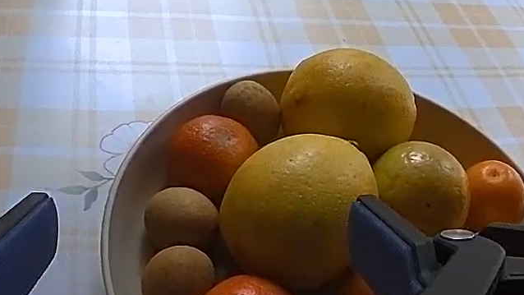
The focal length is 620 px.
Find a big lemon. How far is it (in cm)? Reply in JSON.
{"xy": [355, 94], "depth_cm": 24.9}
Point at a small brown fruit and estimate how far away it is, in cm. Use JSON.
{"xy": [181, 273], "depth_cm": 20.3}
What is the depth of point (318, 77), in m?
0.26
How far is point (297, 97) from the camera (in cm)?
25.8
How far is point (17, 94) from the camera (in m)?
0.30
